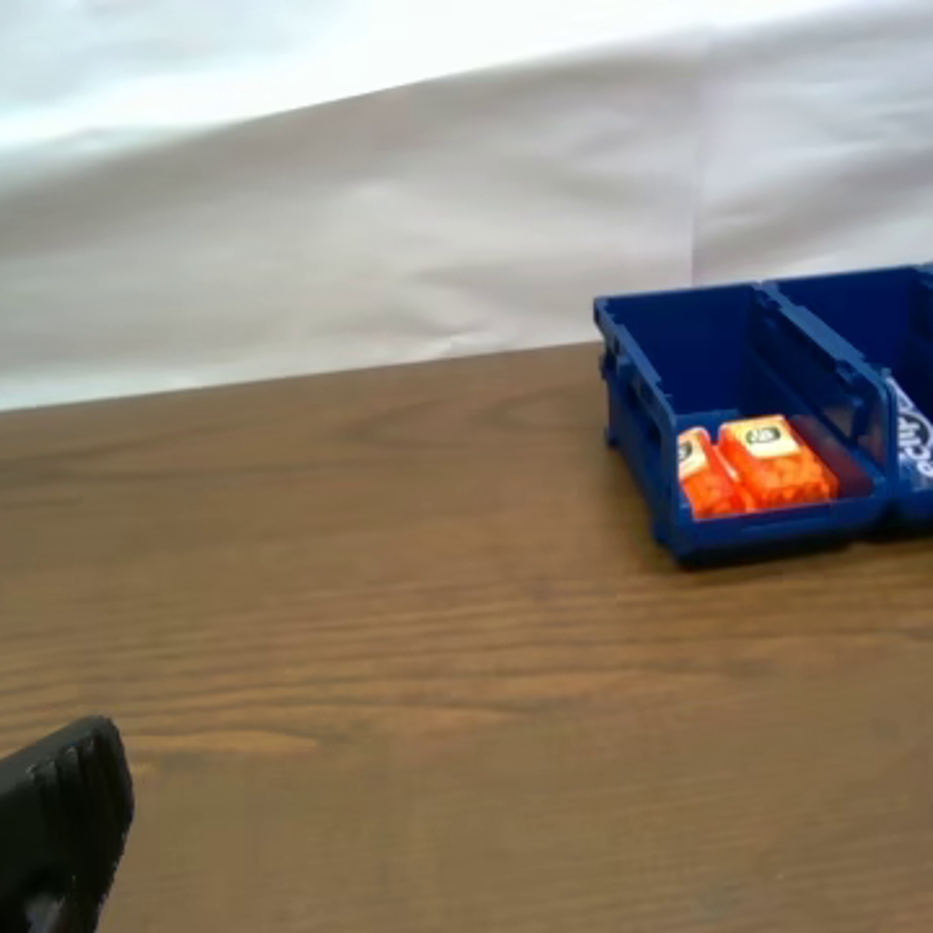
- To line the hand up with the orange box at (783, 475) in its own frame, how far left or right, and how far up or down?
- right 108 millimetres, down 107 millimetres
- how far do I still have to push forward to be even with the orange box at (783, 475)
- 291 millimetres
